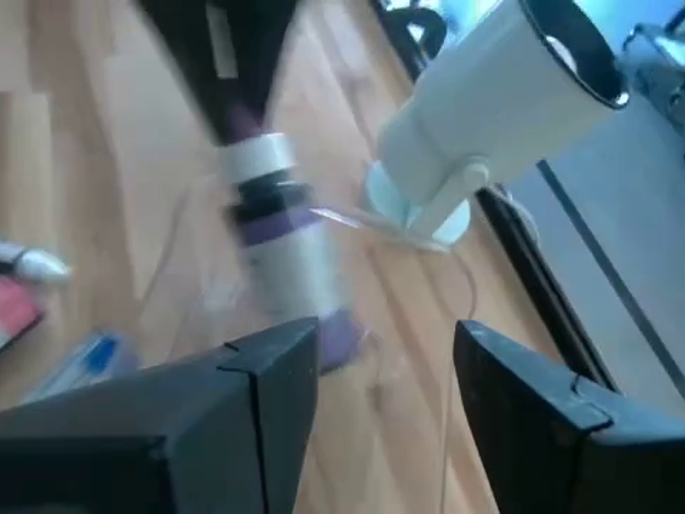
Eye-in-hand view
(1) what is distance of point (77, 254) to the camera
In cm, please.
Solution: 31.4
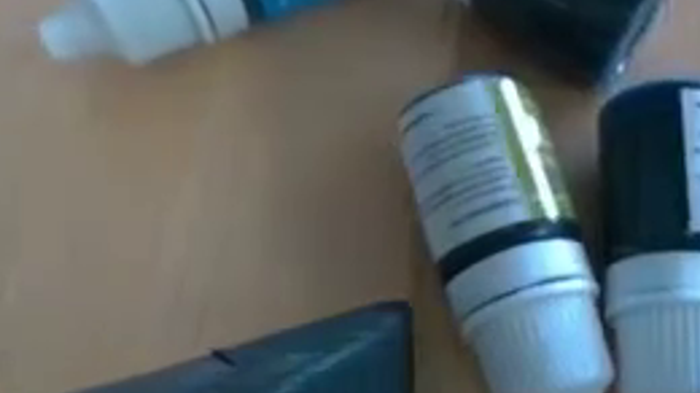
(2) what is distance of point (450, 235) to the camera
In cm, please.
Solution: 10.6
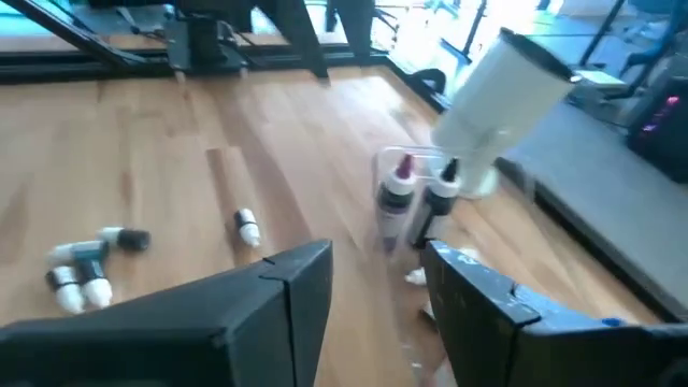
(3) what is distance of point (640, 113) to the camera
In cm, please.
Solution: 249.8
